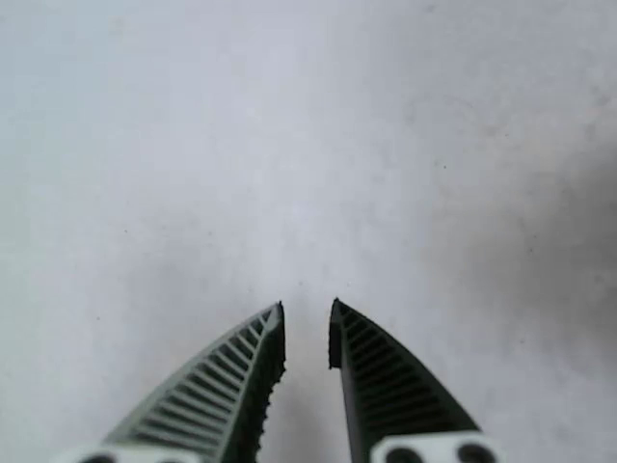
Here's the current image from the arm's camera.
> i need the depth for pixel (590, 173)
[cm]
roughly 16.9 cm
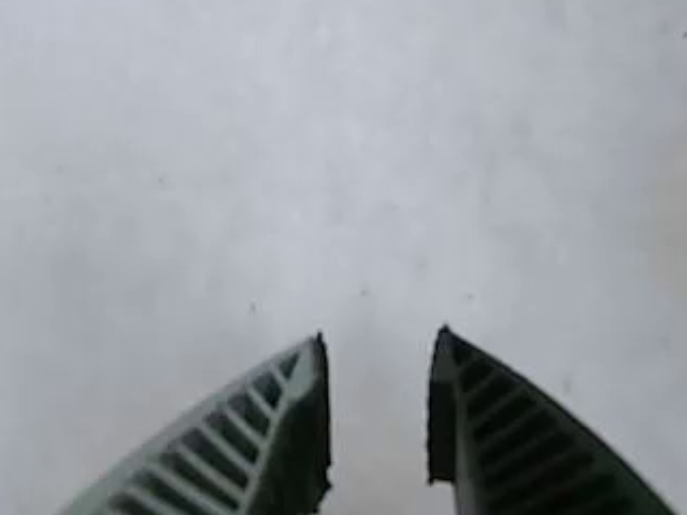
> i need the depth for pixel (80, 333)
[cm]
roughly 20.3 cm
